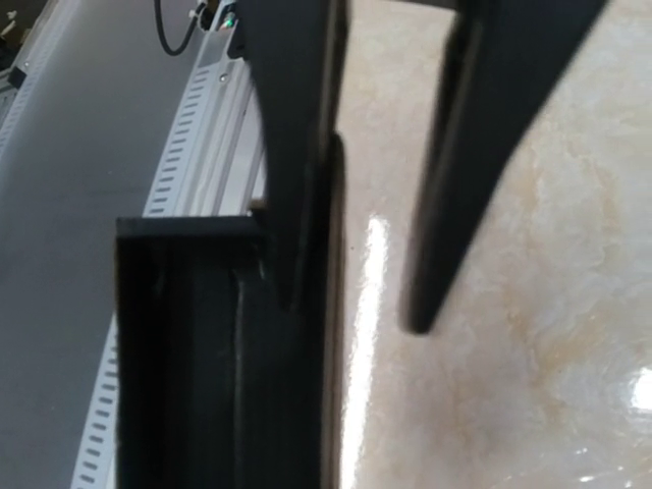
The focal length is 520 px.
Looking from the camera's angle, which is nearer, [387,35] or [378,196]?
[378,196]

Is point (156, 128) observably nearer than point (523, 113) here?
No

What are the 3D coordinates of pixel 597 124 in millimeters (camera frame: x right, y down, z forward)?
(191, -83, 328)

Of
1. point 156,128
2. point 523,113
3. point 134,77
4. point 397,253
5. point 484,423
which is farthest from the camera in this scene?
point 134,77

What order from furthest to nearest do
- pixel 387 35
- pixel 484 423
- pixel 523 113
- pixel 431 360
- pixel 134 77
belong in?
pixel 134 77
pixel 387 35
pixel 431 360
pixel 484 423
pixel 523 113

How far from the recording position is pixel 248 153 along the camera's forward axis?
1.480 ft

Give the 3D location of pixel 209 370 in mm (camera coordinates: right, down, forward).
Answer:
(-46, 51, 207)

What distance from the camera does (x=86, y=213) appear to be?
0.516 m

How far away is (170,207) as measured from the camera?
0.464 meters

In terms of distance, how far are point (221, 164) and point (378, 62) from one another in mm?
165

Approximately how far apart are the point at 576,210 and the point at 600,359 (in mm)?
96

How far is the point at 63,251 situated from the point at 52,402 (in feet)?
0.523

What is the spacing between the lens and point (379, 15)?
460mm

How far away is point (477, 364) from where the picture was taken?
300mm

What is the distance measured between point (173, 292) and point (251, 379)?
1.87 inches

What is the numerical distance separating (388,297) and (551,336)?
0.107m

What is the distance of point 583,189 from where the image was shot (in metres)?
0.315

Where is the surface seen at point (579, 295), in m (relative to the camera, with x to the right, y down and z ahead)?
(0.154, 0.031, 0.291)

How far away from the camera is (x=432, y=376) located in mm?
309

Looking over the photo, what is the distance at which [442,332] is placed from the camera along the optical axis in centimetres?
31.7

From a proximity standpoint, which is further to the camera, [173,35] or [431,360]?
[173,35]

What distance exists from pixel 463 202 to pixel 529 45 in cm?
2.8

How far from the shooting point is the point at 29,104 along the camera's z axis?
69.2 cm
